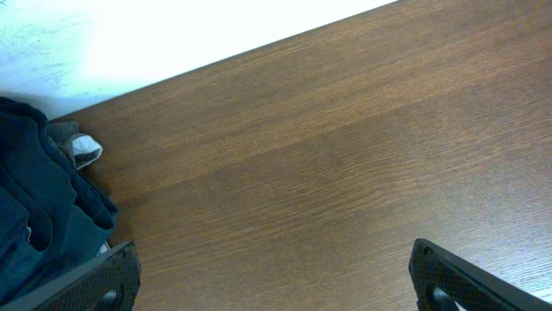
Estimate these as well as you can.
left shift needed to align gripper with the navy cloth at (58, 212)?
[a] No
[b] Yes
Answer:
b
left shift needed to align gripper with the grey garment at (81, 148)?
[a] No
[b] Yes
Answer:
b
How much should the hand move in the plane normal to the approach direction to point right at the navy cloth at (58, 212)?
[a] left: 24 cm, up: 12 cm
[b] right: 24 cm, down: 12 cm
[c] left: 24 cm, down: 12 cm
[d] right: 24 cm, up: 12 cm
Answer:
c
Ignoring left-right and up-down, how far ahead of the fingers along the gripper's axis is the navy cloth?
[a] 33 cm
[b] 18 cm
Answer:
b
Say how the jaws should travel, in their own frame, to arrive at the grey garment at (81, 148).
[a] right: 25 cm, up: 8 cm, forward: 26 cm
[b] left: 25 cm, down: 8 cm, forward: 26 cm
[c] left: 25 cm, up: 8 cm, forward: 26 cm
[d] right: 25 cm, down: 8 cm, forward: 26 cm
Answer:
b
